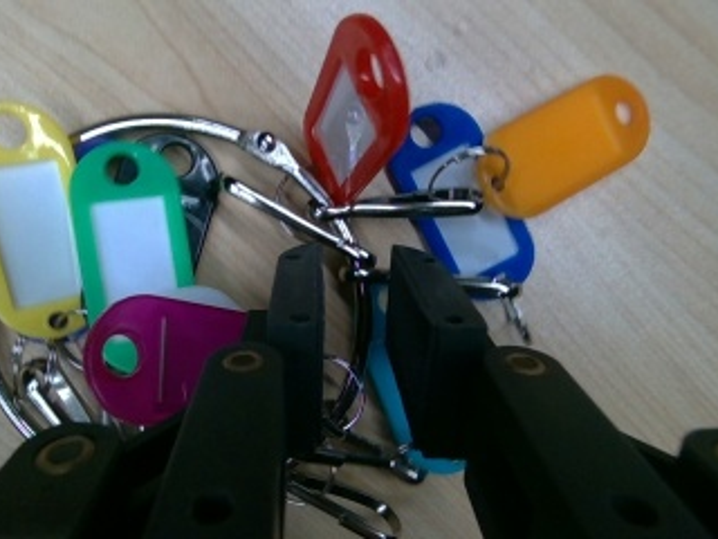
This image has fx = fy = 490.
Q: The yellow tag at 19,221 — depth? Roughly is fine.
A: about 9 centimetres
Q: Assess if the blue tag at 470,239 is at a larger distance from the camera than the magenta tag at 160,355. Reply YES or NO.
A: YES
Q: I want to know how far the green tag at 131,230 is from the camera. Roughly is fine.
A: about 10 centimetres
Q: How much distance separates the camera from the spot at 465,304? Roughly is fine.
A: about 8 centimetres
